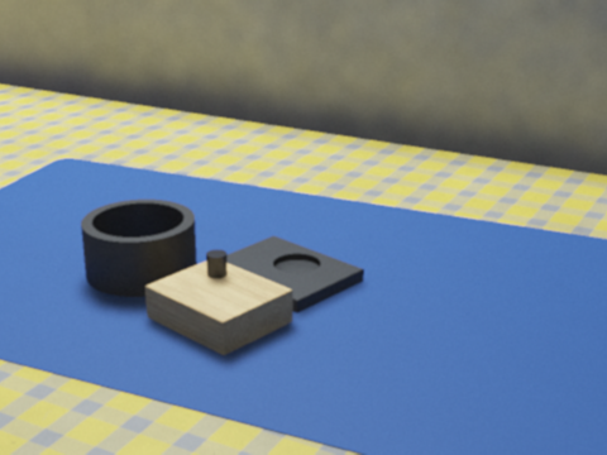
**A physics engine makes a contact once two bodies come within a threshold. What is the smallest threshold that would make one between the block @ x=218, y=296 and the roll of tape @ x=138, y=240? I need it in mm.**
20

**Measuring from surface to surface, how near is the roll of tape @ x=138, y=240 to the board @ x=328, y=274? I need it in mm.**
10

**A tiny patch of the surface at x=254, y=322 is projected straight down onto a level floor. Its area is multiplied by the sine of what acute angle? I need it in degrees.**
0

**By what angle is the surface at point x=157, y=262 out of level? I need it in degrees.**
90

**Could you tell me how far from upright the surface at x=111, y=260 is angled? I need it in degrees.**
0

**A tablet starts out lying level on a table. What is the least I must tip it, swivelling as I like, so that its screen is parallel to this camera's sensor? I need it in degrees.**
67

